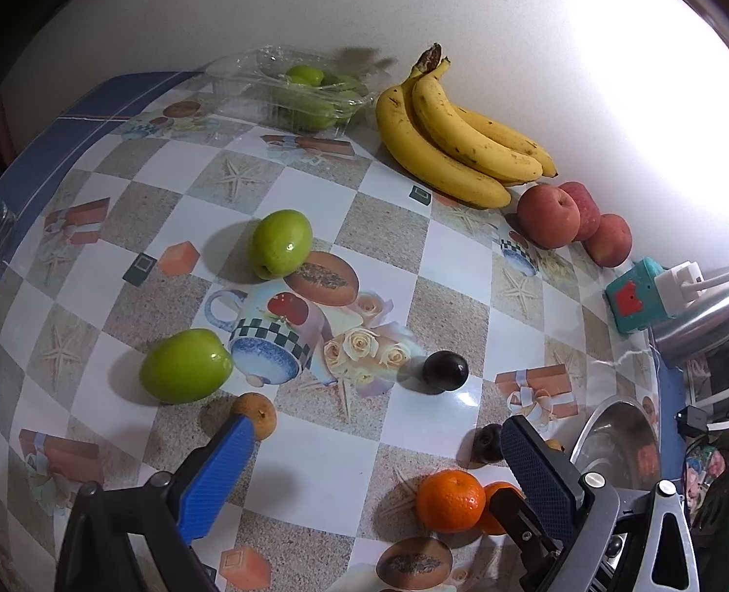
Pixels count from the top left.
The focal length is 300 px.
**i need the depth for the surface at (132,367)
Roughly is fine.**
The surface at (132,367) sits about 14 centimeters away.

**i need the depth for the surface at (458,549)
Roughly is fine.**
The surface at (458,549) sits about 14 centimeters away.

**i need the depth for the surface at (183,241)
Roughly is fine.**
The surface at (183,241) sits about 19 centimeters away.

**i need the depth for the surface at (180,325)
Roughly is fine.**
The surface at (180,325) sits about 16 centimeters away.

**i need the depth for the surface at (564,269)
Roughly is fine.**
The surface at (564,269) sits about 29 centimeters away.

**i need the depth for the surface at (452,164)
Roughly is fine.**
The surface at (452,164) sits about 26 centimeters away.

